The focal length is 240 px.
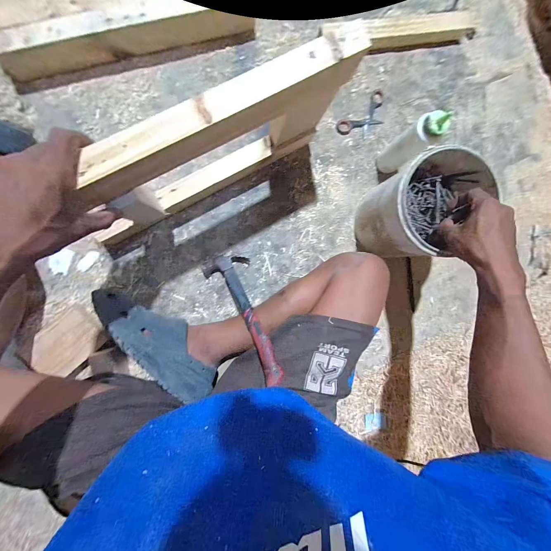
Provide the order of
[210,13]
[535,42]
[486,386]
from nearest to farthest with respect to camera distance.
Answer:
[486,386] → [210,13] → [535,42]

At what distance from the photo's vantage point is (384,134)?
0.56 m

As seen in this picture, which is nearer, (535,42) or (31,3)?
(31,3)

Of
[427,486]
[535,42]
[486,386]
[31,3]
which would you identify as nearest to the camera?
[427,486]

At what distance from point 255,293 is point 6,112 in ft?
1.95

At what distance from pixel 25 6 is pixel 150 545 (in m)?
0.78

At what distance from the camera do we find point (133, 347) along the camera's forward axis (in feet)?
1.38

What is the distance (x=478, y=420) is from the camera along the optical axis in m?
0.32

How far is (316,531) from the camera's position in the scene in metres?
0.20

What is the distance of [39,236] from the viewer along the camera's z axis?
23.0 centimetres

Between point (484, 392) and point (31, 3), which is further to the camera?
point (31, 3)

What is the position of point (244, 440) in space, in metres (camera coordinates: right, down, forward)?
(-0.039, 0.209, 0.302)

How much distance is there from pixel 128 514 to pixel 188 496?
0.176ft

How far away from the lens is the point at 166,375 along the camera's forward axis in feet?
1.40

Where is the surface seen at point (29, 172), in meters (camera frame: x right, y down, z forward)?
(-0.234, -0.098, 0.226)

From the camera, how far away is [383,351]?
59.2 cm

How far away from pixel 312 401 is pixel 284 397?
0.237ft

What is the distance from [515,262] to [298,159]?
1.421 feet

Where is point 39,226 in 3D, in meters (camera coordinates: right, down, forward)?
(-0.226, -0.047, 0.228)

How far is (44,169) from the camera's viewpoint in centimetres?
23.3

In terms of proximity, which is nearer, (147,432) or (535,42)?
(147,432)

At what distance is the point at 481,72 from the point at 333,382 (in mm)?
805

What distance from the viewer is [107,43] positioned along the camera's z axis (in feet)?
1.48
